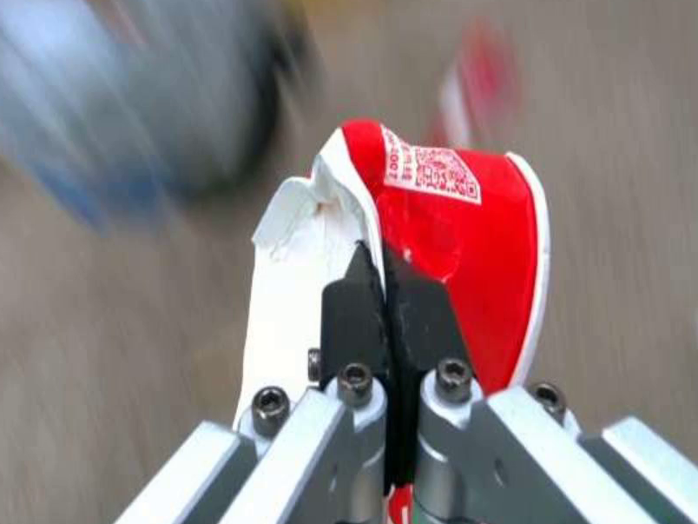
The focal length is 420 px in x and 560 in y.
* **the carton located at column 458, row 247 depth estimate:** 0.145 metres
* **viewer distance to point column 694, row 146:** 0.257 metres
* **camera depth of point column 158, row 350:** 0.333 metres
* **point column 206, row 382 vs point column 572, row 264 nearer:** point column 572, row 264
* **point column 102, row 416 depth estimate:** 0.333 metres
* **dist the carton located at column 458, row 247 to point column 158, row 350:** 0.274 metres
